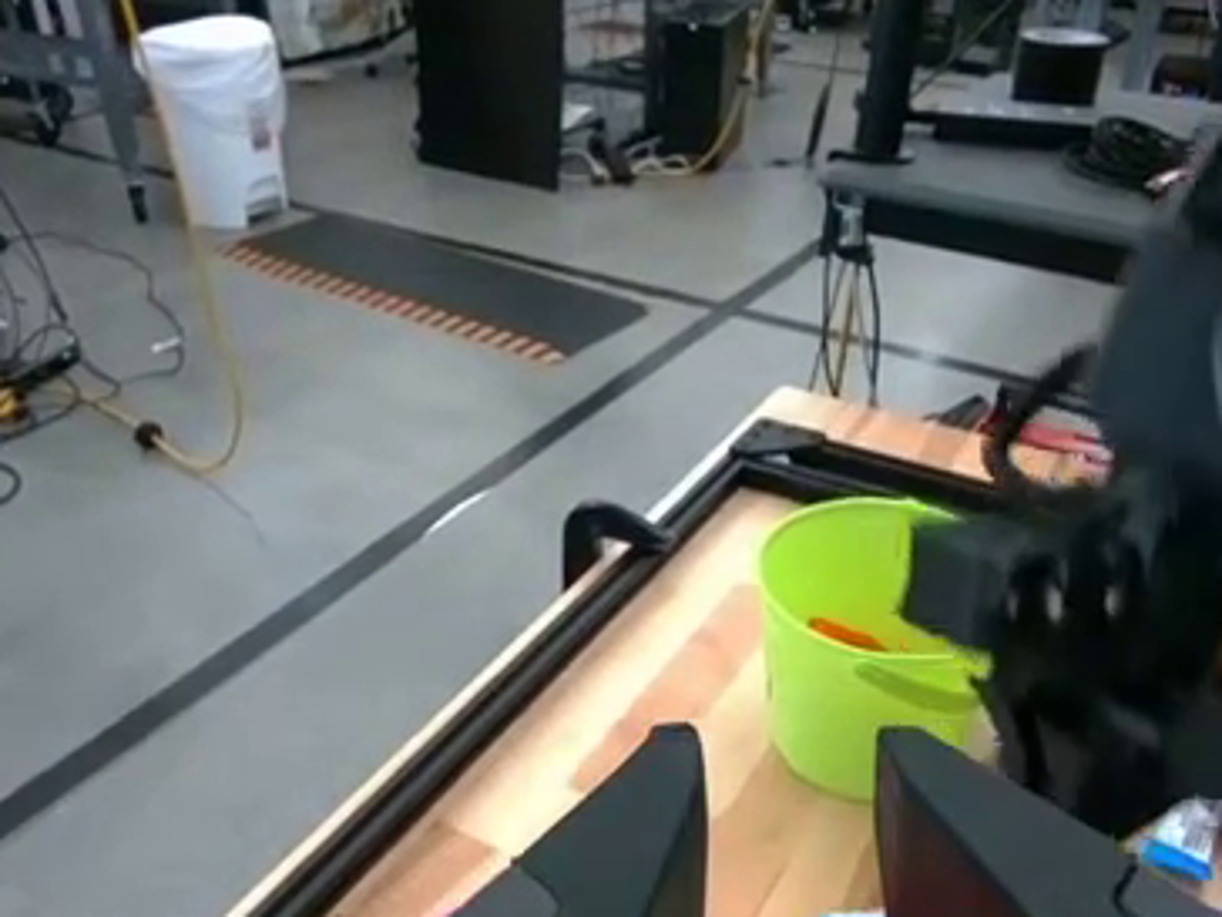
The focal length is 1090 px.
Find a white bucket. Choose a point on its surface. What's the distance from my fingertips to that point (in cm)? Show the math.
Where the fingertips would meet: at (795, 771), depth ≈ 11.0 cm
White bucket: at (209, 65), depth ≈ 351.8 cm
Ahead = object depth - fingertip depth = 351.8 - 11.0 = 340.8 cm
Right of the fingertips ≈ -159.1 cm
Down from the fingertips ≈ -170.0 cm
Total distance = √(ahead² + right² + down²) = √(340.8² + (-159.1)² + (-170.0)²) = 412.7 cm
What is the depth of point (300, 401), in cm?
283.2
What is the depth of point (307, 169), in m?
4.42
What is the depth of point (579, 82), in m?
5.00
